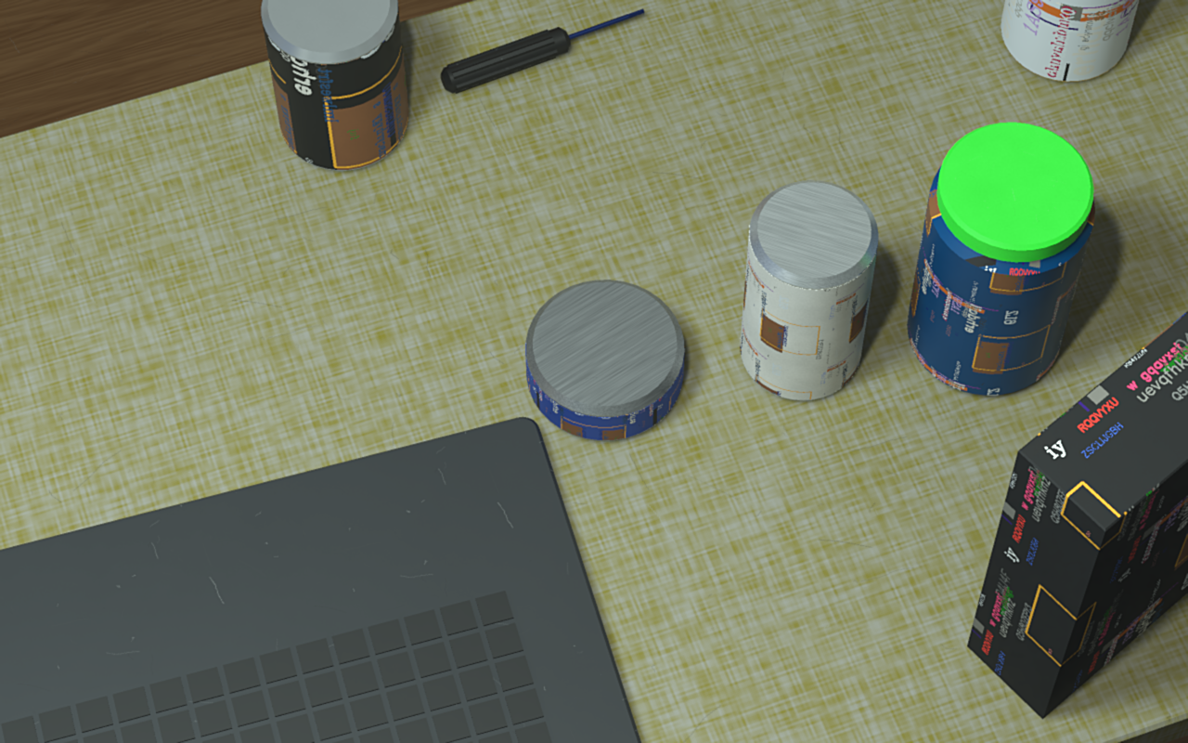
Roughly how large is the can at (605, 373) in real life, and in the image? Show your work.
Actual size ≈ 8.8 cm
Edges: (605, 280), (605, 440)
Size in the image = 440 − 280 = 160 px
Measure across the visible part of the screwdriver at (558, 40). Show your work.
Actual size ≈ 12.7 cm
Edges: (442, 82), (643, 11)
Size in the image = √((643 − 442)² + (82 − 11)²) = 213 px
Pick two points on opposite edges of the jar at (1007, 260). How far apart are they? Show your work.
Actual size ≈ 8.3 cm
Edges: (921, 239), (1079, 278)
Size in the image = √((1079 − 921)² + (278 − 239)²) = 163 px
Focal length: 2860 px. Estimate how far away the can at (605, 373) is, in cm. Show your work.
Depth = focal length × actual size ÷ size in the image = 2860 × 8.8 ÷ 160 = 157.3 cm
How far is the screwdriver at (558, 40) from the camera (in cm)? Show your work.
Depth = focal length × actual size ÷ size in the image = 2860 × 12.7 ÷ 213 = 170.5 cm
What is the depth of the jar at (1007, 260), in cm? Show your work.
Depth = focal length × actual size ÷ size in the image = 2860 × 8.3 ÷ 163 = 145.6 cm
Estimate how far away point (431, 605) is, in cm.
147.2
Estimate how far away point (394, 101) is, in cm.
159.2
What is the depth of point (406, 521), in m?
1.496
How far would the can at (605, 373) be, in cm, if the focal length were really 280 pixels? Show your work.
Depth = focal length × actual size ÷ size in the image = 280 × 8.8 ÷ 160 = 15.4 cm
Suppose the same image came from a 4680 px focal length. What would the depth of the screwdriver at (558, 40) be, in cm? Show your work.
Depth = focal length × actual size ÷ size in the image = 4680 × 12.7 ÷ 213 = 279.0 cm
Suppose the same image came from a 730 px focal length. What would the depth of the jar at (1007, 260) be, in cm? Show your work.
Depth = focal length × actual size ÷ size in the image = 730 × 8.3 ÷ 163 = 37.2 cm
